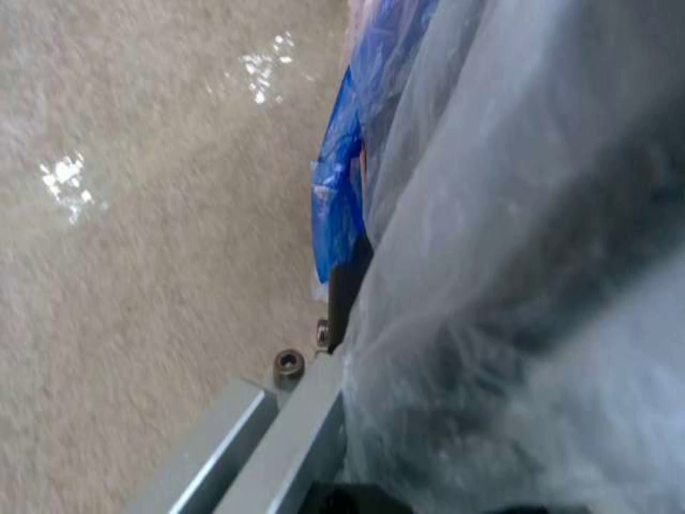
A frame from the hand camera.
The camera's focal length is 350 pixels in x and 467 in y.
Is the spot at pixel (29, 424) nearer the camera than the spot at pixel (111, 47), or is it the reverse? -> The spot at pixel (29, 424)
Give the depth of the spot at pixel (41, 361) relative to the camera. -> Roughly 26.0 centimetres
Order the spot at pixel (151, 385) and the spot at pixel (397, 454) by distance to the camera: which is closest? -> The spot at pixel (397, 454)
Tell me the distance between the spot at pixel (29, 424) and the spot at pixel (397, 454). -> Roughly 30.9 centimetres
Estimate the true distance between the spot at pixel (41, 361) and the spot at pixel (178, 233). -> Roughly 12.1 centimetres
